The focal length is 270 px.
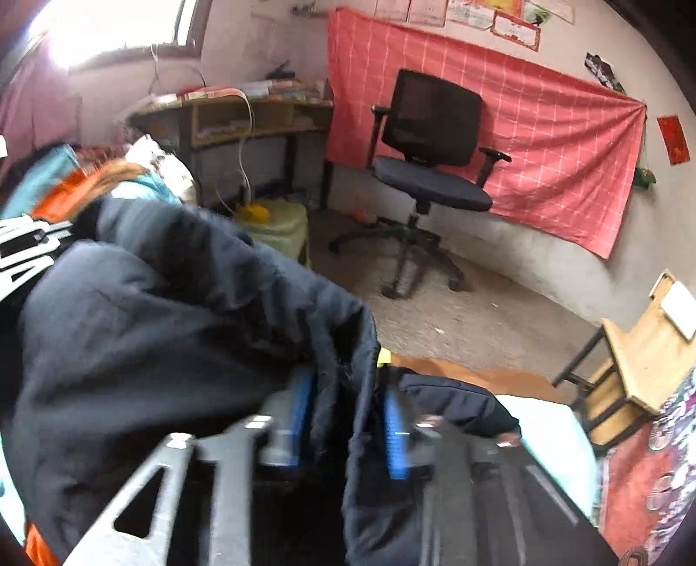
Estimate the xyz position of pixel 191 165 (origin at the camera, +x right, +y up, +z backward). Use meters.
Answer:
(-0.437, 0.395, -0.604)

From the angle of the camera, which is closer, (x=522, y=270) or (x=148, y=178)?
(x=148, y=178)

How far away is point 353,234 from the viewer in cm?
129.3

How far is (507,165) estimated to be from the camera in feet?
3.542

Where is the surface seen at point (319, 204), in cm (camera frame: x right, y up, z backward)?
(-16.1, 64.8, -167.9)

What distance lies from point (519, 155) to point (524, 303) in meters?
0.832

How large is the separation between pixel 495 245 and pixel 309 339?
1.608 m

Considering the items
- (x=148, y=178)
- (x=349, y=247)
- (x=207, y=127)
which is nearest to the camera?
(x=148, y=178)

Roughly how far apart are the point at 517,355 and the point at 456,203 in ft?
2.337

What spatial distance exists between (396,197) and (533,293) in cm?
106.5

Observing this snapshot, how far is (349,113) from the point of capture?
1195 mm

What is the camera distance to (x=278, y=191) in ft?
5.210

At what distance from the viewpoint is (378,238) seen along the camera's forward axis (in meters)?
1.483

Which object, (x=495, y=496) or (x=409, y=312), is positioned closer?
(x=495, y=496)

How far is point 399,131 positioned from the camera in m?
1.044

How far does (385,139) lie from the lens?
110.1 cm

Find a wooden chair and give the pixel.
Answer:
(643,357)

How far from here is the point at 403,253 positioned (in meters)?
1.168
